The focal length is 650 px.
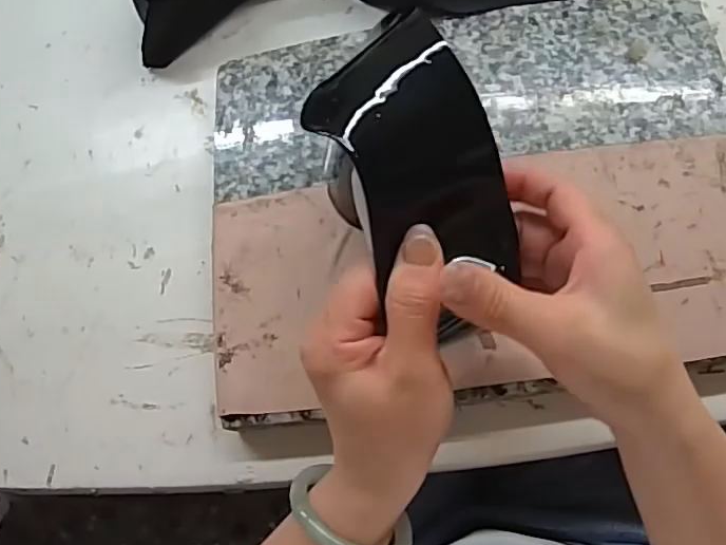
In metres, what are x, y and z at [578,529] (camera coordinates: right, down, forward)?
(0.155, 0.187, 0.430)

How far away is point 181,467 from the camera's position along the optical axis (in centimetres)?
42.5

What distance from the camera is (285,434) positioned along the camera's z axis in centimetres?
41.7

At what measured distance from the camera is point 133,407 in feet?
1.46

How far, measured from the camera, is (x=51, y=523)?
118.2cm

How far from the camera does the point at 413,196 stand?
26.8cm

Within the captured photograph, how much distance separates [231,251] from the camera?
0.44 m

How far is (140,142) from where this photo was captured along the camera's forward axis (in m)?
0.51

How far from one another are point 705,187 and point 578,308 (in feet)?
0.66

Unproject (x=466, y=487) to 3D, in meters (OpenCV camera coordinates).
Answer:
(0.079, 0.167, 0.484)

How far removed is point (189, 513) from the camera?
1.16 meters

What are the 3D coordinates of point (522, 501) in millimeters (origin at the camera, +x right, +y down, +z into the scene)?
(124, 181, 481)

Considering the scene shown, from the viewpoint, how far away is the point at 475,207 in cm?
27.6
